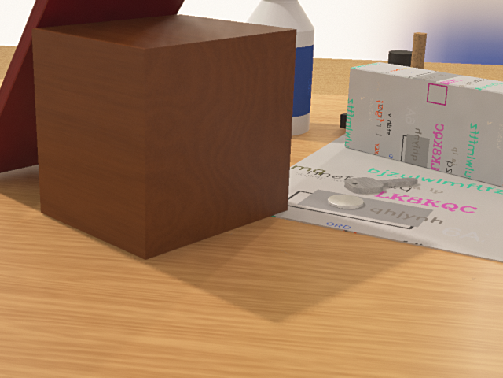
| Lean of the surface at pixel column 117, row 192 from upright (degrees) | 0 |
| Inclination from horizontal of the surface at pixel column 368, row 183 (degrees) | 1 |
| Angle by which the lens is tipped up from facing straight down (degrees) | 72 |
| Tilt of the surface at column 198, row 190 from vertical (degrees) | 0 |
